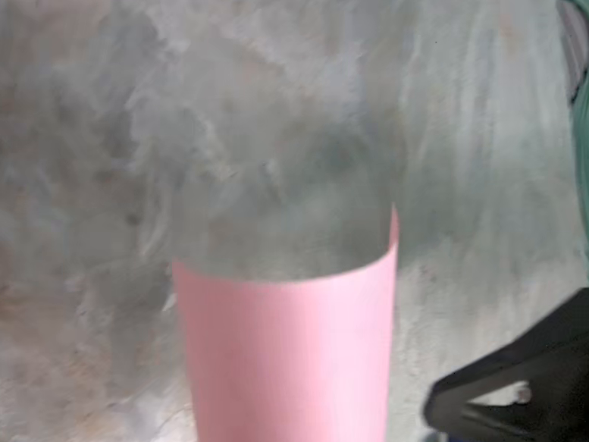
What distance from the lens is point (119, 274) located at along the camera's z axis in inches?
7.57

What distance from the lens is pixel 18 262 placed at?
0.169 m

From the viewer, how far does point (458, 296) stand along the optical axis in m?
0.373

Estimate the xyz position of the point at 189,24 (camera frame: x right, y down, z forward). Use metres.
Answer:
(-0.045, -0.076, 0.233)

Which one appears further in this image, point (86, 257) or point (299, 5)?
point (299, 5)

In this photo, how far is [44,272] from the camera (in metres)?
0.174

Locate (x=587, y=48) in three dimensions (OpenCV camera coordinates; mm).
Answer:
(335, -179, 619)

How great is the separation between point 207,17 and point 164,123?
5.4 centimetres

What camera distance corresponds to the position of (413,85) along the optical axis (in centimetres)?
35.8

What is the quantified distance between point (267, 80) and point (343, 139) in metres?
0.058

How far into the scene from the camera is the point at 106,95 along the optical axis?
0.201m

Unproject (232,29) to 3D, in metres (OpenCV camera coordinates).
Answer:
(-0.029, -0.080, 0.250)

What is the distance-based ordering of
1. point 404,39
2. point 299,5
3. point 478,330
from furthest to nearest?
1. point 478,330
2. point 404,39
3. point 299,5

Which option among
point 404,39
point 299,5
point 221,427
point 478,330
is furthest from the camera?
point 478,330

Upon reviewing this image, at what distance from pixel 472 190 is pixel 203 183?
0.824 feet

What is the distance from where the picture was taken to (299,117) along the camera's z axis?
0.900 ft

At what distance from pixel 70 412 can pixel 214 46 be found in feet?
0.514

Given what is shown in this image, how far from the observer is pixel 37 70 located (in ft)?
0.605

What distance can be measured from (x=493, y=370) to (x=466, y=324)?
0.687 feet

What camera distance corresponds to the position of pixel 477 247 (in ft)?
1.311

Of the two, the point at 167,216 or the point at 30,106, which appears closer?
the point at 30,106

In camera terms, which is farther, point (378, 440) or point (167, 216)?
point (167, 216)

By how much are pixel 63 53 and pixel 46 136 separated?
3.0 centimetres
